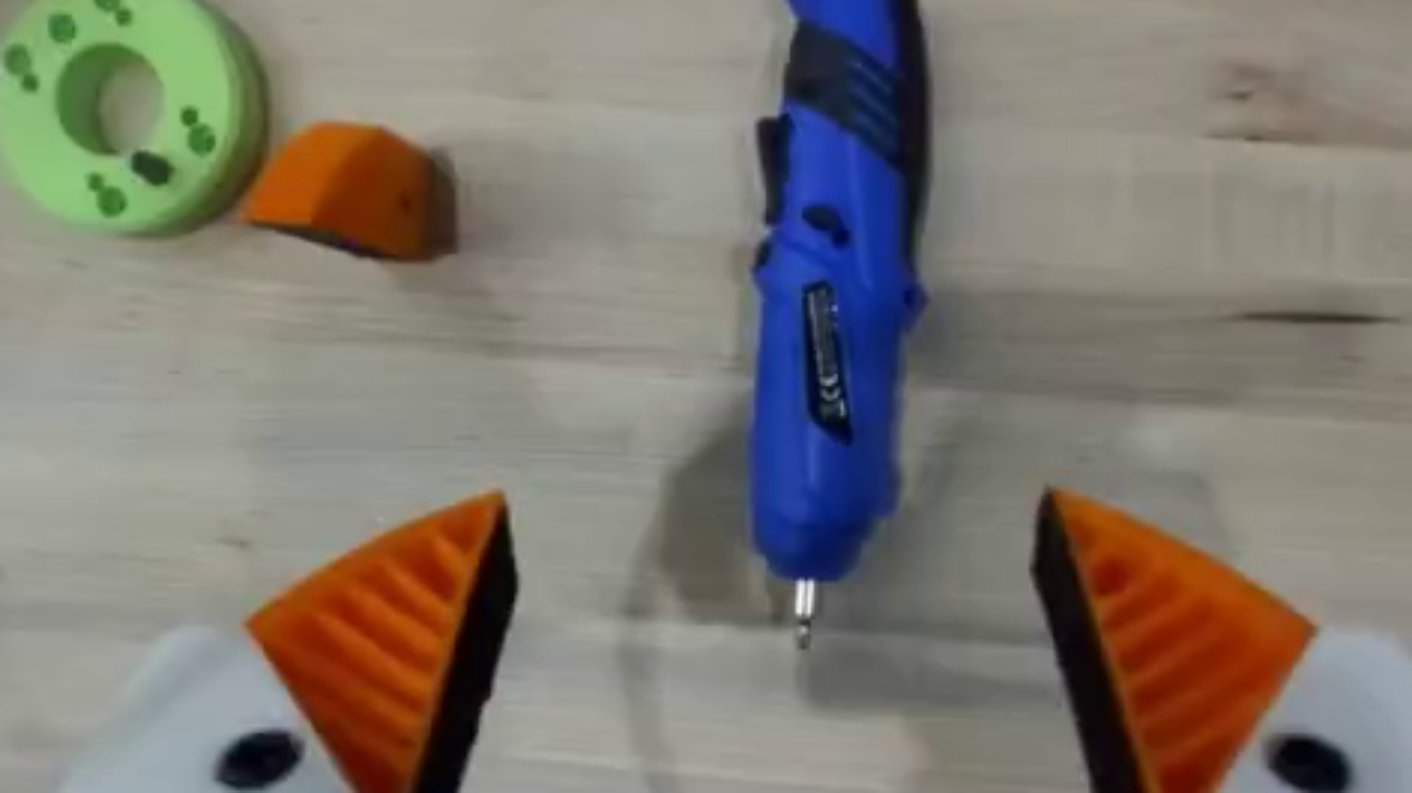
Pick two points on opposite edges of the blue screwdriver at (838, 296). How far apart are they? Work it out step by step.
Actual size ≈ 5.3 cm
Edges: (757, 294), (921, 300)
Size in pixels = √((921 - 757)² + (300 - 294)²) = 164 px
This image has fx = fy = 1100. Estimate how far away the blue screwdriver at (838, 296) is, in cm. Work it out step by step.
Distance from the camera = focal length · actual size / size in pixels = 1100 · 5.3 / 164 = 35.5 cm
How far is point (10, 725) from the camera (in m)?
0.411
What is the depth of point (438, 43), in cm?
38.4
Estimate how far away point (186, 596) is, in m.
0.403
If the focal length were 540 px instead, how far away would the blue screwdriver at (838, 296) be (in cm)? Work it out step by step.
Distance from the camera = focal length · actual size / size in pixels = 540 · 5.3 / 164 = 17.5 cm
